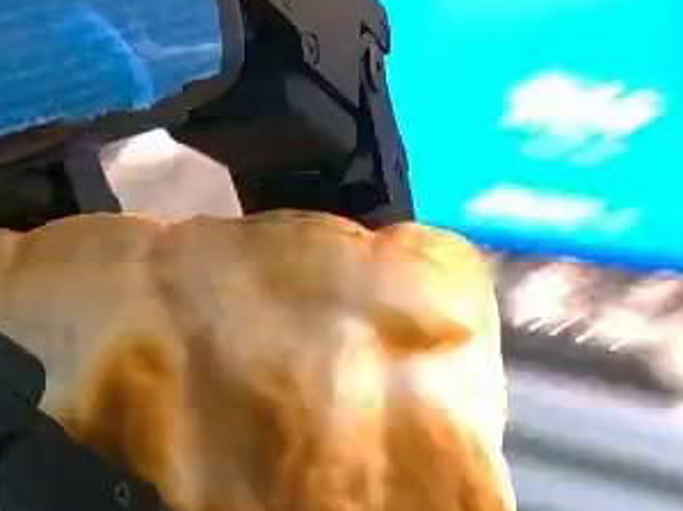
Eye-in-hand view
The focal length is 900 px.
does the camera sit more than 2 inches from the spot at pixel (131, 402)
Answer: Yes
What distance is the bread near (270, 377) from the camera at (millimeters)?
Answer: 120 millimeters
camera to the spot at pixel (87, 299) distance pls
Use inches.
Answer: 4.6 inches
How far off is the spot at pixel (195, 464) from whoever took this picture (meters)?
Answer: 0.121 meters
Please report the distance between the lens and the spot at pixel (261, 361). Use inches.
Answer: 4.7 inches
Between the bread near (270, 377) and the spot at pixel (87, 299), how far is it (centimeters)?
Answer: 2.7 centimeters
